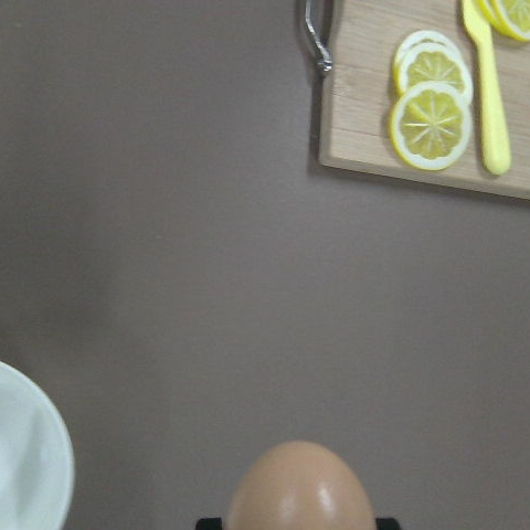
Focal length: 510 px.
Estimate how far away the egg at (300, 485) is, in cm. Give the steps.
True size ≈ 3.9 cm
Opposite edges: (239, 485), (361, 485)
Size in the image = 361 − 239 = 122 px
Depth = focal length × true size / size in the image = 510 × 3.9 / 122 = 16.3 cm
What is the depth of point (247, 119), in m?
0.323
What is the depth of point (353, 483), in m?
0.162
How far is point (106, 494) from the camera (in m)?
0.281
